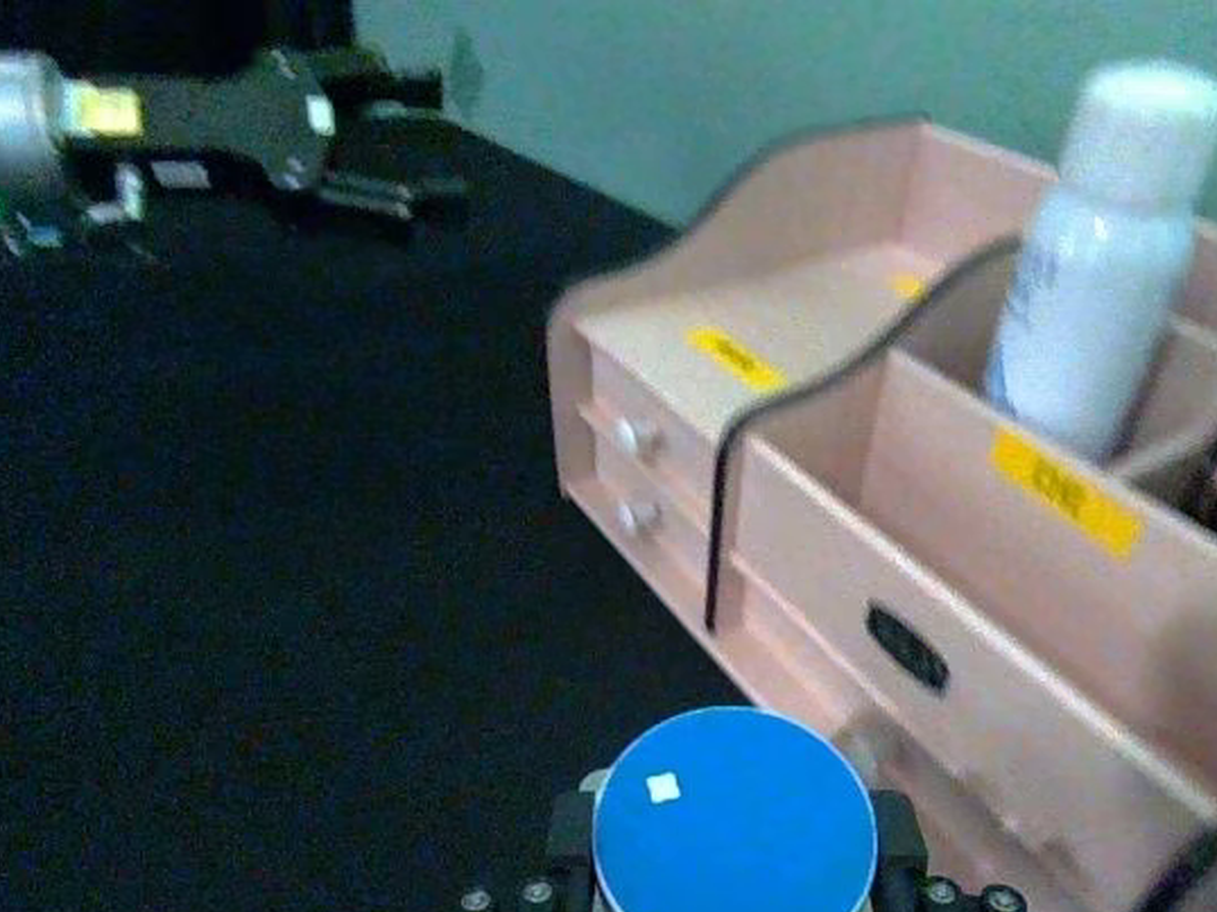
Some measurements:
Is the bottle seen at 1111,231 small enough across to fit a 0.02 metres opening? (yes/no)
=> no
